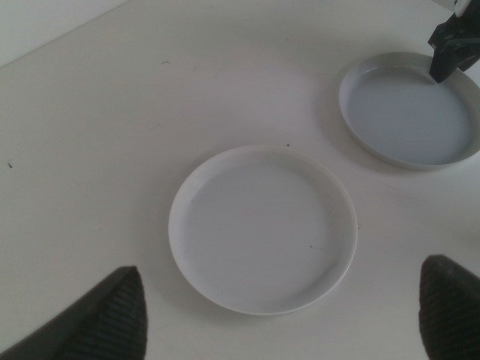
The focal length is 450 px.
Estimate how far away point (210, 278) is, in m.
0.434
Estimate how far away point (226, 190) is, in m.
0.512
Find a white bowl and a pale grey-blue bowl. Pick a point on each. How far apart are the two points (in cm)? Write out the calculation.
White bowl: pixel (263, 229), depth ~ 47.8 cm
Pale grey-blue bowl: pixel (414, 110), depth ~ 59.5 cm
Difference across the image ~ 24.3 cm
Depth difference = 59.5 - 47.8 = 11.7 cm
Total distance = sqrt(difference across the image**2 + depth difference**2) = sqrt(24.3**2 + 11.7**2) = 27.0 cm
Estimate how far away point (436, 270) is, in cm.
10.8
